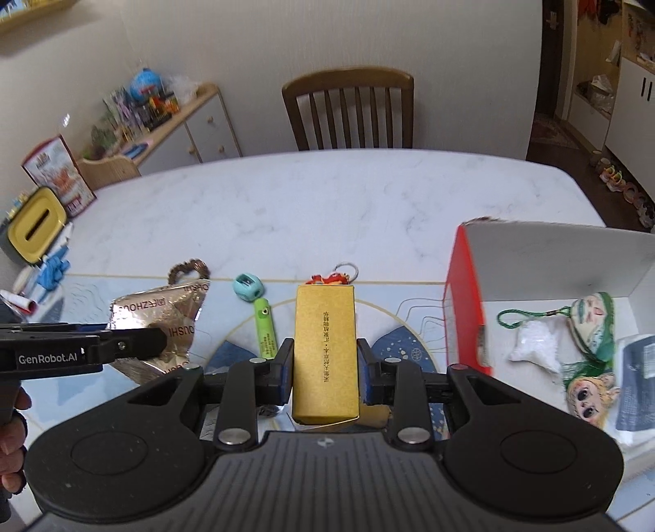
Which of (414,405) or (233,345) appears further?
(233,345)

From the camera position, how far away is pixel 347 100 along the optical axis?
984 millimetres

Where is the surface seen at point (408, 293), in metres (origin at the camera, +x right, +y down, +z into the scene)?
(0.091, 0.023, 0.324)

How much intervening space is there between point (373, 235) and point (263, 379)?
1.039 ft

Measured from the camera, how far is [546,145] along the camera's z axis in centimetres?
180.3

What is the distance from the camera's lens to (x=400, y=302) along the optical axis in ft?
1.046

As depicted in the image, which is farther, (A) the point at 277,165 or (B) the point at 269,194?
(A) the point at 277,165

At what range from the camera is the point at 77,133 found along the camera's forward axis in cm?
66.1

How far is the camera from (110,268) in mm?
448

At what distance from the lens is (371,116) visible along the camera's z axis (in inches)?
39.85

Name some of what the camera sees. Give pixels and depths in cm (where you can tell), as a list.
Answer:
- green marker (266, 332): 30.4 cm
- open red box (463, 295): 21.7 cm
- yellow carton (326, 352): 12.6 cm
- teal sharpener (248, 287): 34.0 cm
- green-haired doll charm (590, 393)

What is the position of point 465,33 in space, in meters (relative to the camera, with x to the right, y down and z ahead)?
(0.500, -0.846, 0.749)

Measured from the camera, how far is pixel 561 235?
0.703 feet

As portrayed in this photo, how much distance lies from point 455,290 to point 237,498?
0.244 meters

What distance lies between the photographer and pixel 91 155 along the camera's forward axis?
2.313 ft

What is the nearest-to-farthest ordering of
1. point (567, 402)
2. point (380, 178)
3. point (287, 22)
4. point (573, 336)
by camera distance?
point (567, 402) < point (573, 336) < point (380, 178) < point (287, 22)

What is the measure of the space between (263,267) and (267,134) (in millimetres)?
1021

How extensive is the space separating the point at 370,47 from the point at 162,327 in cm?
111.1
